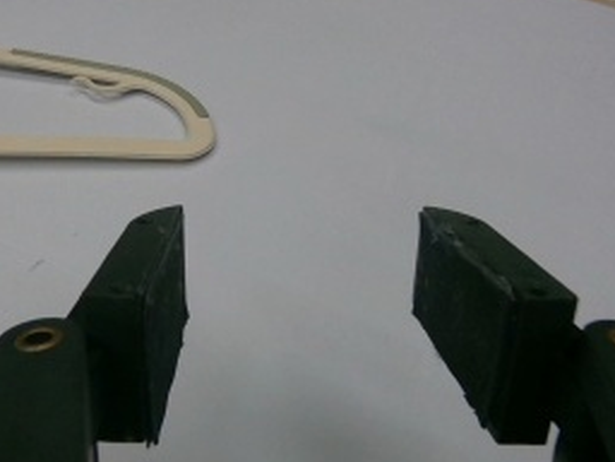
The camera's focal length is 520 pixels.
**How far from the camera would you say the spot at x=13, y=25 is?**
30 cm

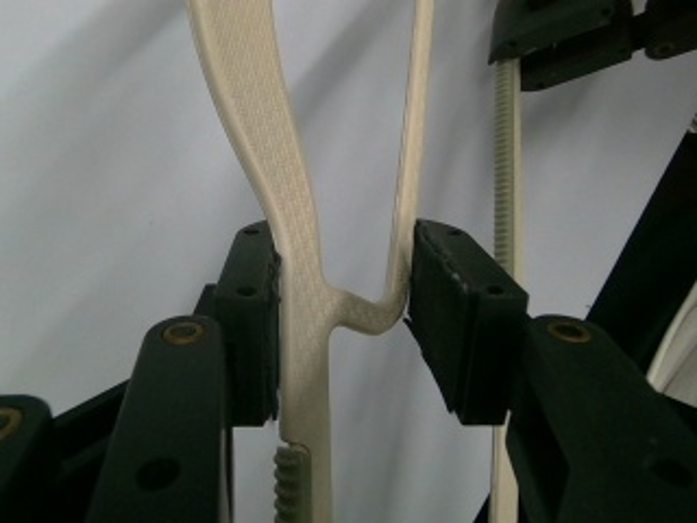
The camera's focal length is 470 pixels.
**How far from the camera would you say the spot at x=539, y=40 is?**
16 cm

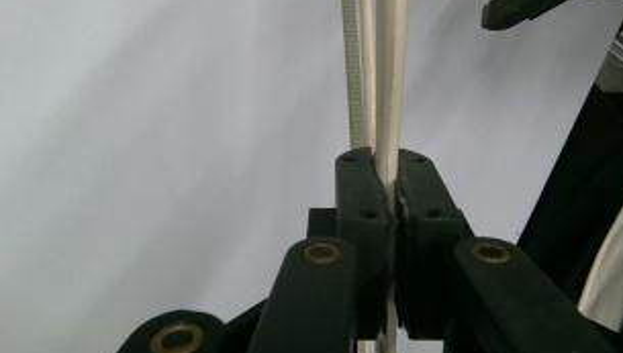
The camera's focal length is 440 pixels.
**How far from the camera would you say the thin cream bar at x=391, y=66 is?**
9 cm

